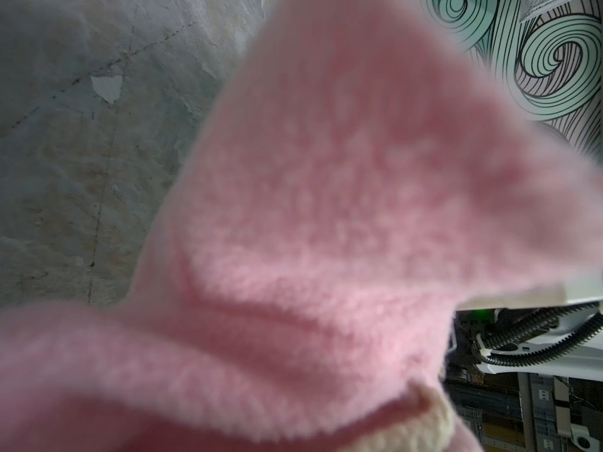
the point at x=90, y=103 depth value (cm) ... 16.2
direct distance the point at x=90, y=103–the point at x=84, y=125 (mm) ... 14
